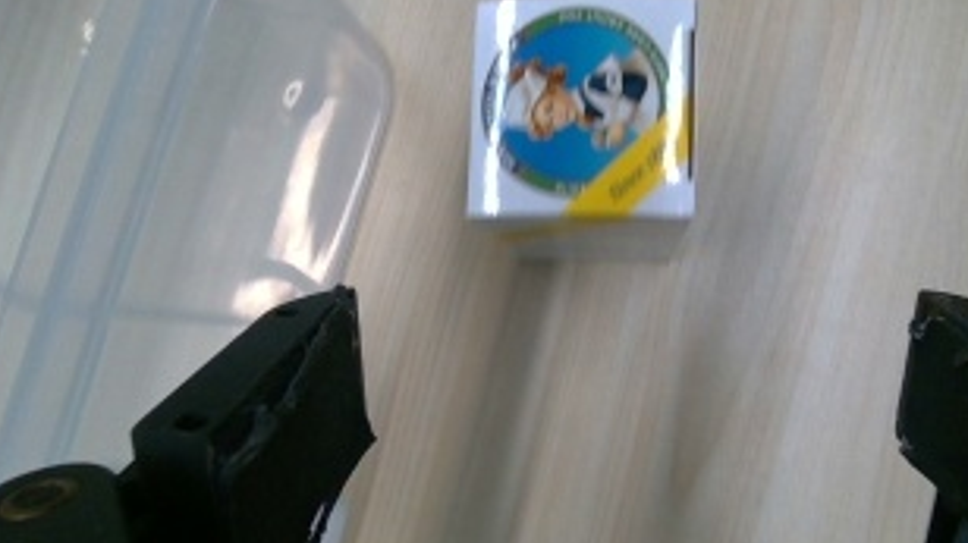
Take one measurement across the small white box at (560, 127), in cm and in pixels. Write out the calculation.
True span ≈ 4.3 cm
Edge pixels: (473, 127), (693, 127)
Span in pixels = 693 − 473 = 220 px
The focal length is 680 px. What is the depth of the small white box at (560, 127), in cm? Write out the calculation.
Distance from the camera = focal length × true span / span in pixels = 680 × 4.3 / 220 = 13.3 cm
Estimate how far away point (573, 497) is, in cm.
18.9
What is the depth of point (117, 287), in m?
0.207
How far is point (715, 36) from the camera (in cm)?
19.8
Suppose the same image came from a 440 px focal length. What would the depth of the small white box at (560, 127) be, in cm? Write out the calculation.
Distance from the camera = focal length × true span / span in pixels = 440 × 4.3 / 220 = 8.6 cm
